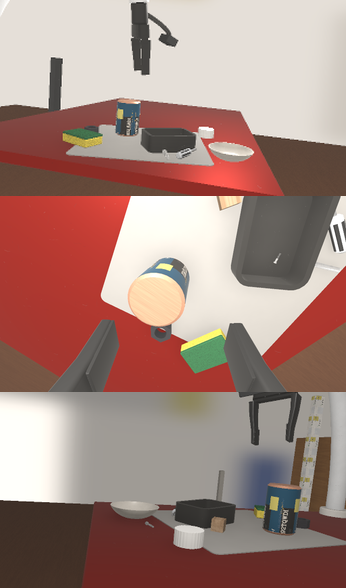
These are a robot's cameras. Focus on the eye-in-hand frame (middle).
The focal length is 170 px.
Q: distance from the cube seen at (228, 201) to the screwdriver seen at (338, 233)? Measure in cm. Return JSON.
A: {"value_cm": 15.9}
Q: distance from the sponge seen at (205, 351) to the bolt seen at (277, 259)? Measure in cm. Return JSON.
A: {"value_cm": 20.3}
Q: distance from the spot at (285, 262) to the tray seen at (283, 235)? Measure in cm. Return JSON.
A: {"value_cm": 4.3}
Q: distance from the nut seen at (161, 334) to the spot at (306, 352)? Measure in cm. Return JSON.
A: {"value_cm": 139.8}
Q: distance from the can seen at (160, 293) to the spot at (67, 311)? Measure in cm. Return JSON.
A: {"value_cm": 28.1}
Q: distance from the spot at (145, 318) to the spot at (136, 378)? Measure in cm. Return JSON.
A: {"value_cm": 27.4}
